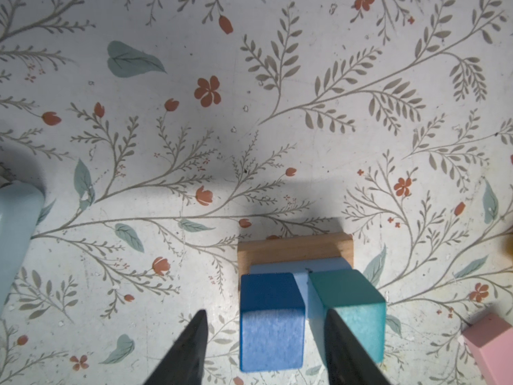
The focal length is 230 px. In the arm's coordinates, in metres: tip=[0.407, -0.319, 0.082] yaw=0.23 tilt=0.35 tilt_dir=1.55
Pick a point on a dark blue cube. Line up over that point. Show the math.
Dark blue cube: pixel (270, 291)
Going straight down, the gripper lands at: (261, 312)
Error right in the picture ≈ 0.005 m
Error up in the picture ≈ 0.002 m
Picture right, in the arm's axes = (cos(yaw), sin(yaw)) = (cos(0.23), sin(0.23)) = (0.974, 0.228)
Picture up, in the arm's axes = (-sin(yaw), cos(yaw)) = (-0.228, 0.974)
Move = error right * picture right + error up * picture up = 0.005 * (0.974, 0.228) + 0.002 * (-0.228, 0.974) = (0.004, 0.003) m
New position = tip + move = (0.407, -0.319) + (0.004, 0.003) = (0.411, -0.316) m
Length of the move = sqrt(0.004^2 + 0.003^2) = 0.005 m
Lined up before the move (within 0.02 m)? 0.005 < 0.02, so yes
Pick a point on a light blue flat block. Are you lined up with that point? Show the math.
Light blue flat block: pixel (292, 266)
Going straight down, the gripper lands at: (261, 312)
Error right in the picture ≈ 0.021 m
Error up in the picture ≈ 0.003 m
Picture right, in the arm's axes = (cos(yaw), sin(yaw)) = (cos(0.23), sin(0.23)) = (0.974, 0.228)
Picture up, in the arm's axes = (-sin(yaw), cos(yaw)) = (-0.228, 0.974)
Move = error right * picture right + error up * picture up = 0.021 * (0.974, 0.228) + 0.003 * (-0.228, 0.974) = (0.020, 0.008) m
New position = tip + move = (0.407, -0.319) + (0.020, 0.008) = (0.427, -0.311) m
Length of the move = sqrt(0.020^2 + 0.008^2) = 0.022 m
Lined up (within 0.02 m)? 0.022 >= 0.02, so no
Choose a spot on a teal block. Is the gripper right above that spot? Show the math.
Teal block: pixel (352, 302)
Going straight down, the gripper lands at: (261, 312)
Error right in the picture ≈ 0.041 m
Error up in the picture ≈ 0.002 m
Picture right, in the arm's axes = (cos(yaw), sin(yaw)) = (cos(0.23), sin(0.23)) = (0.974, 0.228)
Picture up, in the arm's axes = (-sin(yaw), cos(yaw)) = (-0.228, 0.974)
Move = error right * picture right + error up * picture up = 0.041 * (0.974, 0.228) + 0.002 * (-0.228, 0.974) = (0.039, 0.011) m
New position = tip + move = (0.407, -0.319) + (0.039, 0.011) = (0.446, -0.308) m
Length of the move = sqrt(0.039^2 + 0.011^2) = 0.041 m
Lined up (within 0.02 m)? 0.041 >= 0.02, so no
